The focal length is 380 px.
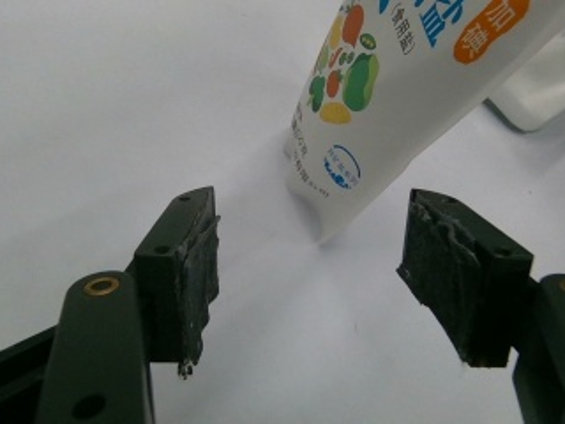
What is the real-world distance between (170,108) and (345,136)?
0.096 metres

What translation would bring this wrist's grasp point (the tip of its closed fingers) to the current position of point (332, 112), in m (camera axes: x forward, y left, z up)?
(0.034, -0.012, 0.045)

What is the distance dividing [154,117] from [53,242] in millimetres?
75

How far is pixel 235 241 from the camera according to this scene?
0.168 metres

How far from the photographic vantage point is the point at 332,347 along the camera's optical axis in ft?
0.515

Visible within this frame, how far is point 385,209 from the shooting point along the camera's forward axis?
201mm

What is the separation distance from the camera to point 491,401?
0.547ft

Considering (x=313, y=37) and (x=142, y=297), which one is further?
(x=313, y=37)

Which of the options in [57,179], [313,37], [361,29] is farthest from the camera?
[313,37]

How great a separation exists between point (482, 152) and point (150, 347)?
238 millimetres

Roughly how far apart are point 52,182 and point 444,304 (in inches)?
6.06

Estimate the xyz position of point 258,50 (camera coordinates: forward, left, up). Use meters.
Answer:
(0.228, 0.014, 0.097)

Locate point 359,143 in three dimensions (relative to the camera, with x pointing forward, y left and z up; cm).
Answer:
(13.9, -2.8, 2.5)

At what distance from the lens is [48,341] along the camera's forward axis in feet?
0.220

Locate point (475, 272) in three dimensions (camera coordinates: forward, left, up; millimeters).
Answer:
(78, -39, -12)

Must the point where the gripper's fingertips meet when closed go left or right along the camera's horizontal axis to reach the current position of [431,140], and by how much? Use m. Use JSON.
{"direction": "right", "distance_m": 0.037}

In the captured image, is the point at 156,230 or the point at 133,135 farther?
the point at 133,135

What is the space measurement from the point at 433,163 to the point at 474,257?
0.162 meters

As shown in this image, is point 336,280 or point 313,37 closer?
point 336,280

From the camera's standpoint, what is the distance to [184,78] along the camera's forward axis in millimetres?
202

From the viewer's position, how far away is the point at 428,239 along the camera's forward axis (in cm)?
9.5

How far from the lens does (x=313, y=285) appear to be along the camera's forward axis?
169 millimetres

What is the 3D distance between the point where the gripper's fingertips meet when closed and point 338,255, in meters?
0.071

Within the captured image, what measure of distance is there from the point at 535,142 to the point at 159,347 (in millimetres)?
286

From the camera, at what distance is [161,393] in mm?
131

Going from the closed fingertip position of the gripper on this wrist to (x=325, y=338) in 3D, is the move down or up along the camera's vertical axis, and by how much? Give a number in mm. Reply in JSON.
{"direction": "down", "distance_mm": 46}

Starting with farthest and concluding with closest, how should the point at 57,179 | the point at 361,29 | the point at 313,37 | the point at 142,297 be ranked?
the point at 313,37, the point at 57,179, the point at 361,29, the point at 142,297
